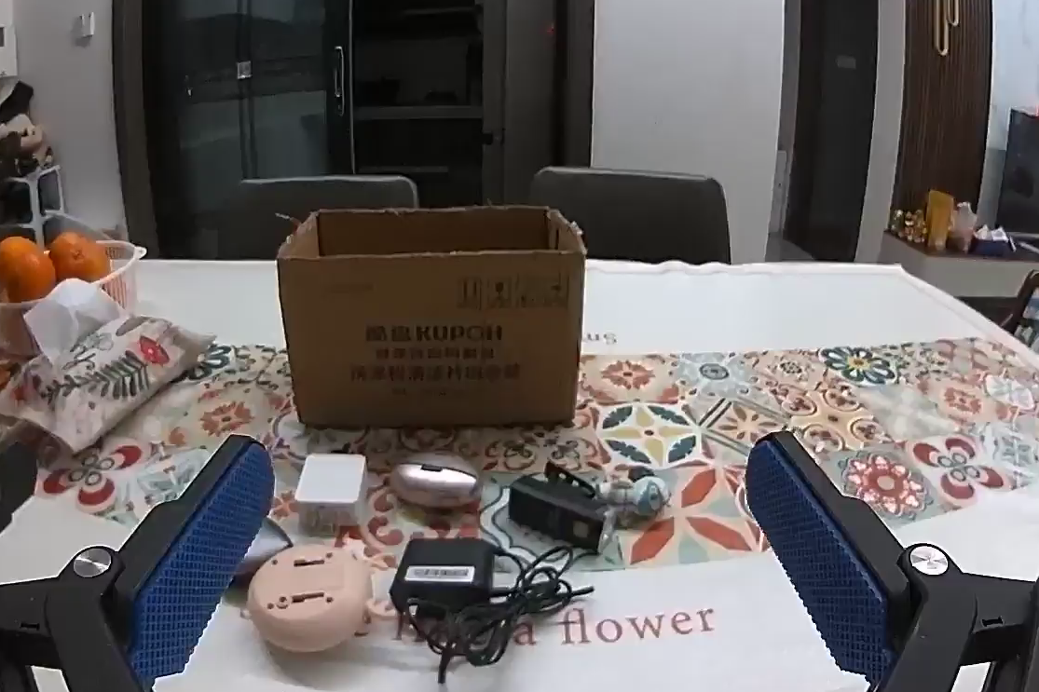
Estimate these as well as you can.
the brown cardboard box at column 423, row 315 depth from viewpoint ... 410 mm
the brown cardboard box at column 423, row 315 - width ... 221 mm
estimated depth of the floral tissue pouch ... 440 mm
